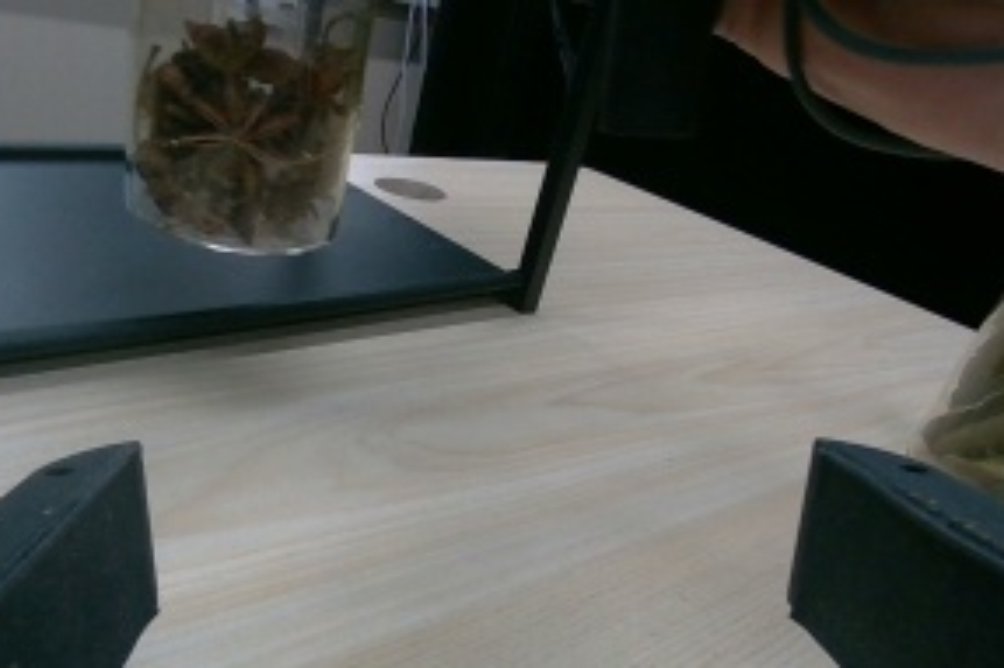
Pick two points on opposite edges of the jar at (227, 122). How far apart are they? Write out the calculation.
True span ≈ 6.2 cm
Endpoints: (133, 118), (353, 129)
Span in the image = √((353 - 133)² + (129 - 118)²) = 220 px
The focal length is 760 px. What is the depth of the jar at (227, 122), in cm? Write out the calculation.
Distance from the camera = focal length × true span / span in the image = 760 × 6.2 / 220 = 21.4 cm
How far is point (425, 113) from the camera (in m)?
1.491
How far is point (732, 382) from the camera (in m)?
0.332
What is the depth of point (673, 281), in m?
0.443
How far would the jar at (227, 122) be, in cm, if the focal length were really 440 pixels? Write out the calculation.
Distance from the camera = focal length × true span / span in the image = 440 × 6.2 / 220 = 12.4 cm
